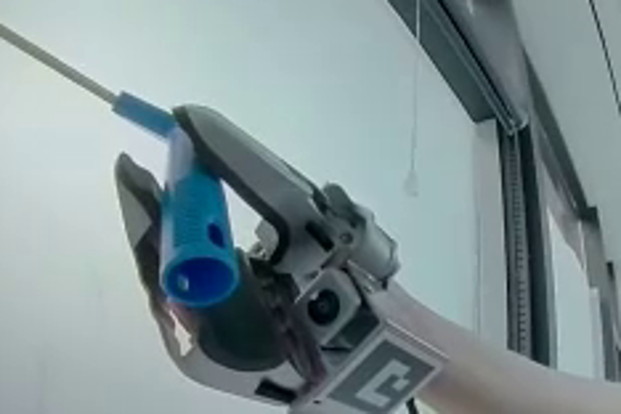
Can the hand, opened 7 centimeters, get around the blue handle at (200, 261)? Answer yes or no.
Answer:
yes
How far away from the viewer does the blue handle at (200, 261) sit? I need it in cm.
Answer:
roughly 15.7 centimeters
